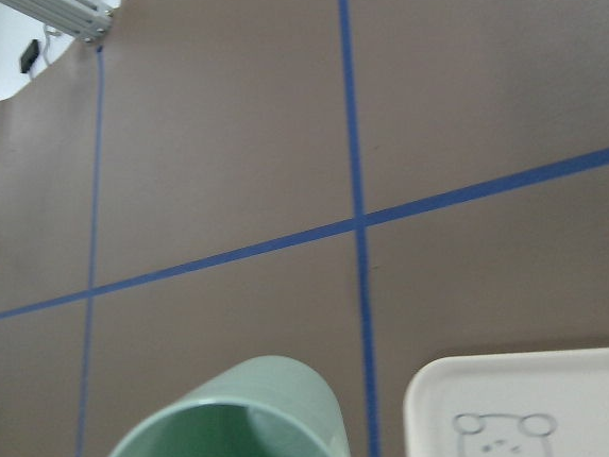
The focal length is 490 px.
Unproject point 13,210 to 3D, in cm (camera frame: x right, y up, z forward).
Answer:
(-47.5, 2.9, 80.4)

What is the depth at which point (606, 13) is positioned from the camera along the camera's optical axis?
30.4cm

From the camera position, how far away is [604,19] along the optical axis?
304mm

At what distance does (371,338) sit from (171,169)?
314 millimetres

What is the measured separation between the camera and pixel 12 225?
0.80m

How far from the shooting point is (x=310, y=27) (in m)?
0.46

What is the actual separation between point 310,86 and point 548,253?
25.1 centimetres

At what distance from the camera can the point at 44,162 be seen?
764 millimetres

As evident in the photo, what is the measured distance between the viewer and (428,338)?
1.124 feet

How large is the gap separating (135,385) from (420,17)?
45.9 centimetres

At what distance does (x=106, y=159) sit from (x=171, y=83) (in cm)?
14.6

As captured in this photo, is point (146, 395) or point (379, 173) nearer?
point (379, 173)

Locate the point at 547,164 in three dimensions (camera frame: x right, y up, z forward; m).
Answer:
(0.156, 0.041, 0.312)

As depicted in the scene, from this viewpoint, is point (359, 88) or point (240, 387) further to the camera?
point (359, 88)

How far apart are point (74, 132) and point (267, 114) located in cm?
38.2

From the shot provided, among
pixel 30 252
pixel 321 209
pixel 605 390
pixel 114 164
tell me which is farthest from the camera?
pixel 30 252

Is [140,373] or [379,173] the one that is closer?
[379,173]

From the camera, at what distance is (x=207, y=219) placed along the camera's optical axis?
506 millimetres

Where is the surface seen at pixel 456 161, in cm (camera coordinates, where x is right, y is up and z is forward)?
(10.9, 4.8, 35.0)

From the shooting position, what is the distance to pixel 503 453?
29.9cm

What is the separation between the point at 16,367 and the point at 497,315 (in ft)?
2.24

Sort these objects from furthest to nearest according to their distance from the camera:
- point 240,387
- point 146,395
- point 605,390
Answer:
point 146,395, point 605,390, point 240,387

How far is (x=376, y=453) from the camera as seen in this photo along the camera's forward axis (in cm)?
35.2
